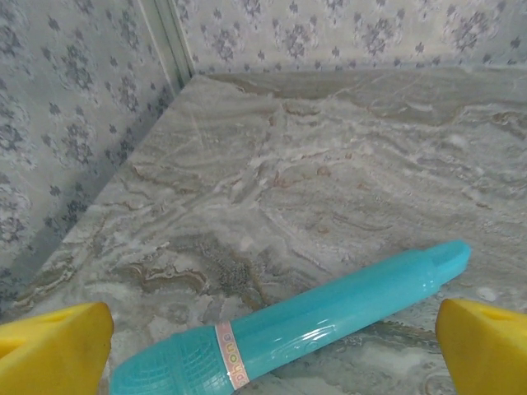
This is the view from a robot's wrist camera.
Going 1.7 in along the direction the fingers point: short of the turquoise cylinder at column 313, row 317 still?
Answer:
yes
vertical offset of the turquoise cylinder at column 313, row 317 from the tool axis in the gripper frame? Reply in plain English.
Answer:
It's 2.8 in down in the gripper's frame.
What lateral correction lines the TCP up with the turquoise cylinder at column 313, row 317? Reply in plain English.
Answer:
Just about 1.0 in to the right.
